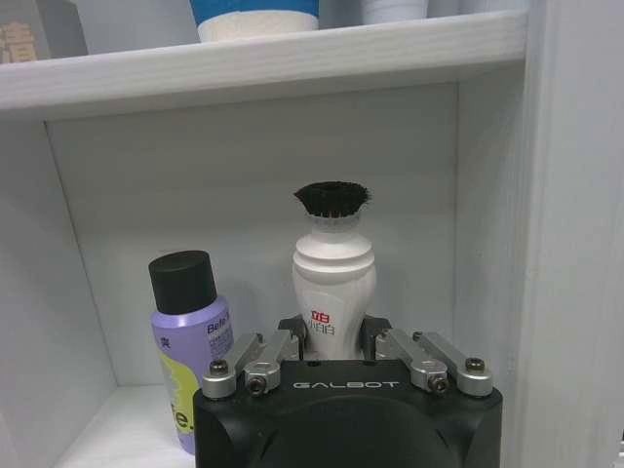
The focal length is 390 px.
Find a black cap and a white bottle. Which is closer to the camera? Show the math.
Black cap: at (182, 282), depth ≈ 20.4 cm
White bottle: at (334, 277), depth ≈ 17.9 cm
Comparison: 17.9 < 20.4
Closer: white bottle
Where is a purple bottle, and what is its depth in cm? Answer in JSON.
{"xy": [191, 327], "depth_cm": 20.3}
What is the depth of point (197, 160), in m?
0.238
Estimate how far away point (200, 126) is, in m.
0.234
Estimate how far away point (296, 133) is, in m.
0.234
